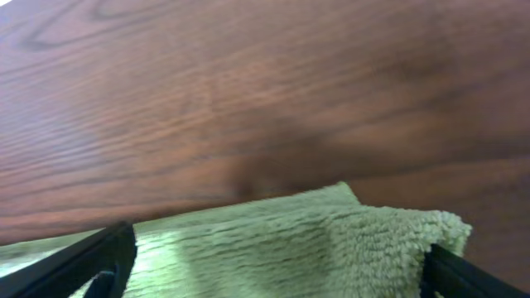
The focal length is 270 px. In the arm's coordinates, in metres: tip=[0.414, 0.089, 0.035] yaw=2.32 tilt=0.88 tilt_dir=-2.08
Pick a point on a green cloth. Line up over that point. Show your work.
Green cloth: at (308, 244)
Going straight down, the gripper lands at: (287, 249)
Error right in the image ≈ 0.010 m
Error up in the image ≈ 0.002 m
Image right, in the arm's axes = (cos(yaw), sin(yaw)) = (cos(2.32), sin(2.32)) = (-0.681, 0.732)
Image up, in the arm's axes = (-sin(yaw), cos(yaw)) = (-0.732, -0.681)
Move = error right × image right + error up × image up = 0.010 × (-0.681, 0.732) + 0.002 × (-0.732, -0.681) = (-0.008, 0.006) m
New position = tip + move = (0.414, 0.089) + (-0.008, 0.006) = (0.406, 0.095) m
Distance to move = √((-0.008)² + 0.006²) = 0.010 m
Already lined up (within 0.02 m)? 0.010 < 0.02, so yes
